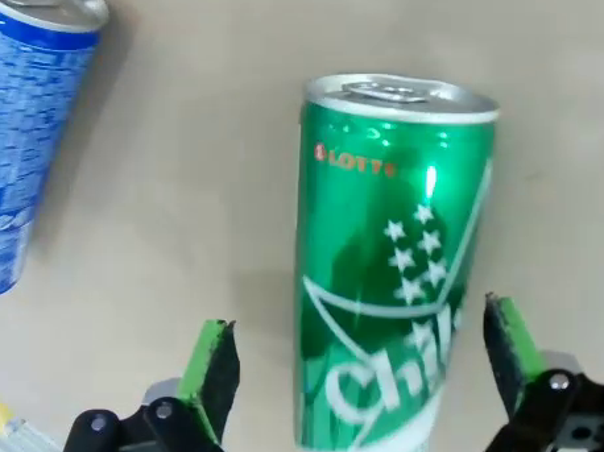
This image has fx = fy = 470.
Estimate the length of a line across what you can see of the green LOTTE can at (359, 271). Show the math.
Physical span ≈ 4.6 cm
Edge pixels: (295, 264), (465, 285)
Span in the image = √((465 − 295)² + (285 − 264)²) = 171 px
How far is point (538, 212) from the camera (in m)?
0.153
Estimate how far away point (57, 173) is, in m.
0.173
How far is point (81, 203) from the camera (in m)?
0.177
